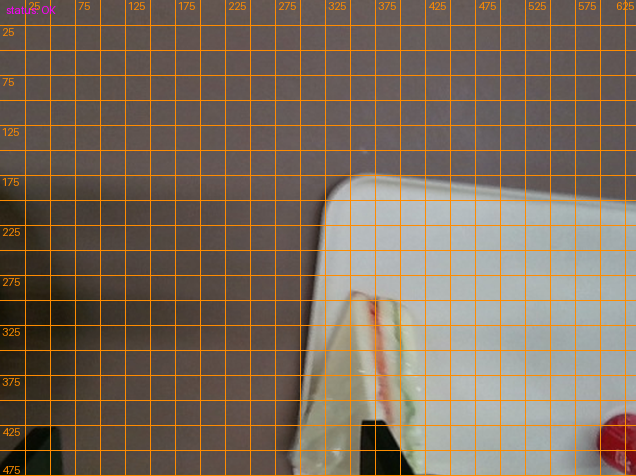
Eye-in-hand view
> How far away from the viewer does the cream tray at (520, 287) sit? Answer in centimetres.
41.1
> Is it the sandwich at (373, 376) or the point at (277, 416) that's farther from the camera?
point at (277, 416)
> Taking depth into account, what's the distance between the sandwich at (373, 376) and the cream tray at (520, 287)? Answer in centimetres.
14.8
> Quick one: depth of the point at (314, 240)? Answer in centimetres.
38.5
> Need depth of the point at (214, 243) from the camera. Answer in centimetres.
37.5
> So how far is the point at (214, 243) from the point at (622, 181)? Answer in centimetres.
31.9
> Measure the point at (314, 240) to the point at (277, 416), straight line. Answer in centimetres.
14.5
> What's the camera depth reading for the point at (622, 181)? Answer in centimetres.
41.2
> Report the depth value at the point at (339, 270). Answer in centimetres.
38.7
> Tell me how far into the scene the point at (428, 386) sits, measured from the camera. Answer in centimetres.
41.4
